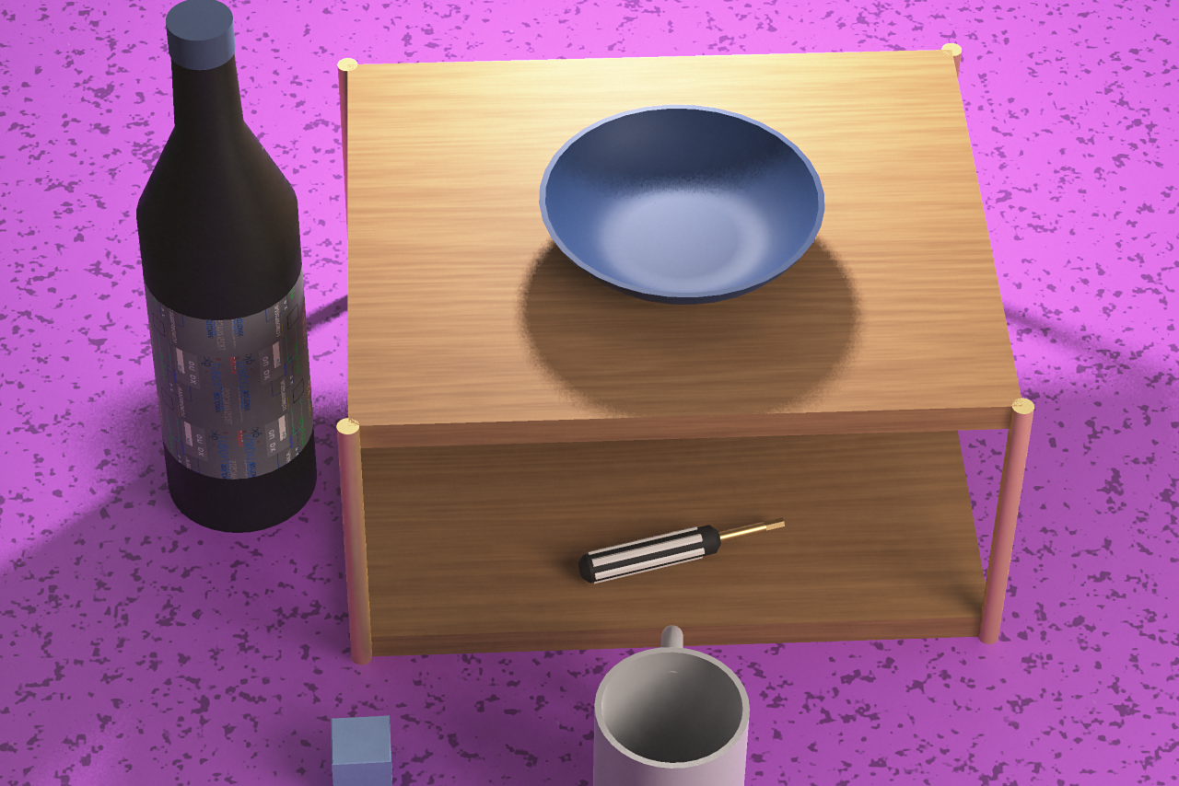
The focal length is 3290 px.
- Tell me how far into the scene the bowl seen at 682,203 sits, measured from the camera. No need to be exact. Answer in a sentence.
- The camera sees the bowl seen at 682,203 at a depth of 1.6 metres.
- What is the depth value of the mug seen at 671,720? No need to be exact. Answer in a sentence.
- The camera's distance to the mug seen at 671,720 comes out to 1.5 metres.
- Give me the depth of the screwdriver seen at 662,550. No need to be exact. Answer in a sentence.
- As far as I can tell, the screwdriver seen at 662,550 is 1.6 metres from the camera.
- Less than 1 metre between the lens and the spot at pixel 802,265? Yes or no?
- no
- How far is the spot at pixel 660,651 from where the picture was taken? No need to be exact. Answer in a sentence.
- From the viewpoint of this photo, the spot at pixel 660,651 is 1.5 metres away.
